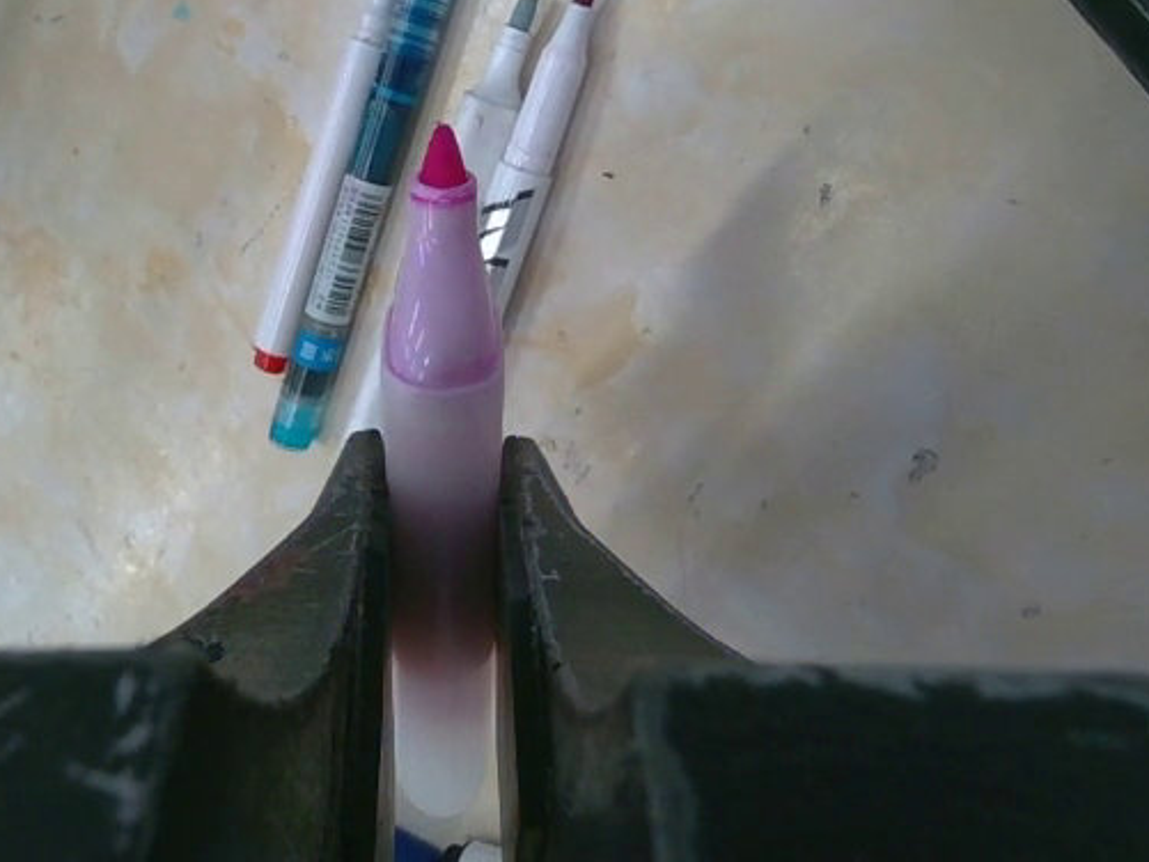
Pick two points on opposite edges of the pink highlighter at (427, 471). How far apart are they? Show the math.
True size: about 1.3 cm
Edges: (388, 471), (498, 471)
Apparent size = 498 - 388 = 110 px
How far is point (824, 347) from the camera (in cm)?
15.8
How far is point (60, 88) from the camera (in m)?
0.25
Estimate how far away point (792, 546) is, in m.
0.16
